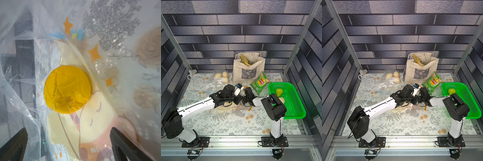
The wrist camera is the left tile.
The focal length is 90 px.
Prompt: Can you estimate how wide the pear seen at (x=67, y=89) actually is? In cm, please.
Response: About 6.5 centimeters.

